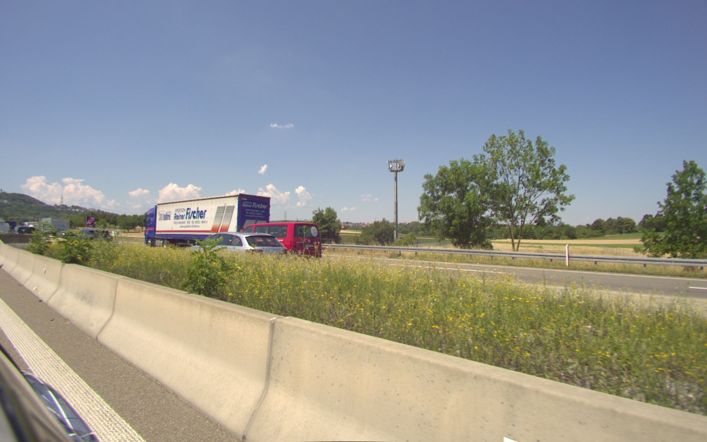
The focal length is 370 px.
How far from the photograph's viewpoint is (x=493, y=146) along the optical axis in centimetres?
2396

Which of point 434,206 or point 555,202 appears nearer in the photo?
point 555,202

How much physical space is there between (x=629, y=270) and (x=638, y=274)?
179 cm

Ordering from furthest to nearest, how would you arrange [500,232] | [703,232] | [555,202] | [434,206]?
[434,206], [500,232], [555,202], [703,232]

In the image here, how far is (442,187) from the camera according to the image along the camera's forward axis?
27.1m

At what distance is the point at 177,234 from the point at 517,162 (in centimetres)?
2617

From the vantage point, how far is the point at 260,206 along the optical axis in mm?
24903

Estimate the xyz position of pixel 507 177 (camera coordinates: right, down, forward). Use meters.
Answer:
(10.57, -2.73, 24.37)

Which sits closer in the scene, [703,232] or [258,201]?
[703,232]

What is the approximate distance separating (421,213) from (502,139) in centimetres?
746

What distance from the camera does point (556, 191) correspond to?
76.7ft

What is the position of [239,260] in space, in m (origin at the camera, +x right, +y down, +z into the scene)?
(-1.97, 0.72, 6.66)

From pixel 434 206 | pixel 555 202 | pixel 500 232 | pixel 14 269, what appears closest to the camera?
pixel 14 269

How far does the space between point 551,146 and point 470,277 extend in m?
13.8

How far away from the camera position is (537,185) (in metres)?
21.7

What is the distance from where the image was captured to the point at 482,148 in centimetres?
2422

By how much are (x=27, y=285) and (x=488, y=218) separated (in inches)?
969

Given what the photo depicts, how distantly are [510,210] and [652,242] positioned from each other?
747cm

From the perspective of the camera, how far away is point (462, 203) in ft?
90.4

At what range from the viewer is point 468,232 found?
26061 millimetres

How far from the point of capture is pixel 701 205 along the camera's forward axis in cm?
1782

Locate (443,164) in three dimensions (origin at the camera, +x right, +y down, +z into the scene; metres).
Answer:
(6.87, -3.87, 26.45)
